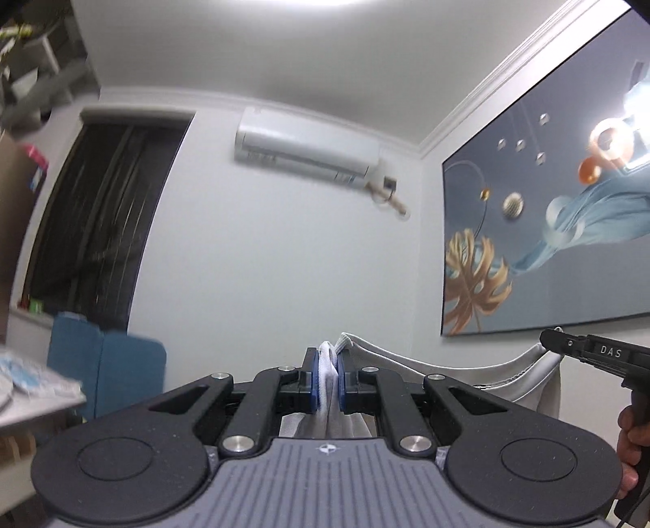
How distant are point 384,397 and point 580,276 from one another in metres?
0.964

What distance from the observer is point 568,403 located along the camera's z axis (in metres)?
0.650

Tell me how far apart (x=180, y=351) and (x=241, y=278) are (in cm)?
49.1

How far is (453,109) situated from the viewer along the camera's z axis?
4.721 ft

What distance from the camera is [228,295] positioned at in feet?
4.807

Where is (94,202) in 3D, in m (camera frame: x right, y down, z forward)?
(-1.447, -0.509, 1.414)

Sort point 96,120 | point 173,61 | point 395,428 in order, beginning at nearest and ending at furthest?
point 395,428 → point 173,61 → point 96,120

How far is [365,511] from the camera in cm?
4.1

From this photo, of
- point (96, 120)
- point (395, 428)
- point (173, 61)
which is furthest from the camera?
point (96, 120)

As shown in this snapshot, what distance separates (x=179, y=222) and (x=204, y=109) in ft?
2.576

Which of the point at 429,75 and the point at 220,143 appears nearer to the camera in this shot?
the point at 429,75

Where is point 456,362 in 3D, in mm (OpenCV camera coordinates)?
(575, 353, 1258)

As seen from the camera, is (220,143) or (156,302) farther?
(220,143)

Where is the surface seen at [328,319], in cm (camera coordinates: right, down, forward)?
(-0.3, 17.9, 157.1)

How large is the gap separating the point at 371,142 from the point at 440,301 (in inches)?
38.15

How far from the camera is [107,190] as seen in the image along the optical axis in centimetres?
144.9

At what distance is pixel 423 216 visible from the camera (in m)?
1.778

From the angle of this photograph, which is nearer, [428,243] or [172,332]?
[172,332]

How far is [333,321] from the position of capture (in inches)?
62.02

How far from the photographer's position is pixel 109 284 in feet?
4.513

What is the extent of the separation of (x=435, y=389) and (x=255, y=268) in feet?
4.907

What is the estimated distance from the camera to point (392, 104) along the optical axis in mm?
1527

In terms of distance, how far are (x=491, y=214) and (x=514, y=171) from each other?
220 mm
